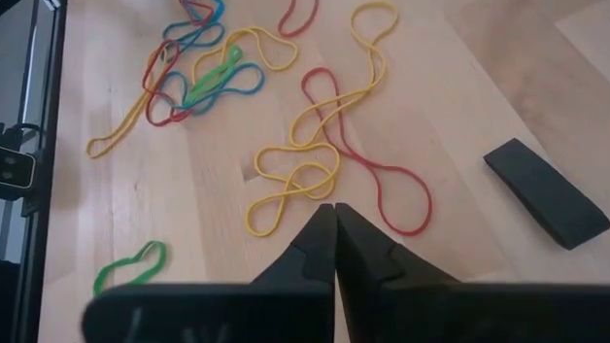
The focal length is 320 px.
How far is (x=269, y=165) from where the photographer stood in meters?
0.245

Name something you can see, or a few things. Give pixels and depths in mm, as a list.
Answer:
- small black block [547, 193]: 159 mm

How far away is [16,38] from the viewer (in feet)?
1.663

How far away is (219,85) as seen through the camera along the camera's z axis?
0.294 meters

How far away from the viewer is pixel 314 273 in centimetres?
6.1

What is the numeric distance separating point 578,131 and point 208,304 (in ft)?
0.720

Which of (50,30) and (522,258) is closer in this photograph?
(522,258)

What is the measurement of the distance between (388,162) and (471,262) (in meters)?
0.076

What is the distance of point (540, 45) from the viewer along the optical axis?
7.82 inches

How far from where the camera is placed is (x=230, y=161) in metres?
0.260

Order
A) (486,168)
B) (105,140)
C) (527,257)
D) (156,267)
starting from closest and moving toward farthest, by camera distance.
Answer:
(527,257) → (486,168) → (156,267) → (105,140)

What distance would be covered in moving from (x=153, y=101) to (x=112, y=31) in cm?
16.7

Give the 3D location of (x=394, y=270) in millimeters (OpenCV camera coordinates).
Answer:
(18, 20, 63)

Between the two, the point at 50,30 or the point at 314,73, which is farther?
the point at 50,30

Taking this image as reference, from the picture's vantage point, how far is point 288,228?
0.221 m

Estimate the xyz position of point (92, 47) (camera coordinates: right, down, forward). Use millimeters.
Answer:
(-281, -165, 410)

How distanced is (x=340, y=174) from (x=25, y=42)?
1.883ft

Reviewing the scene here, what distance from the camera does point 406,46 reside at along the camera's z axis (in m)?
0.234
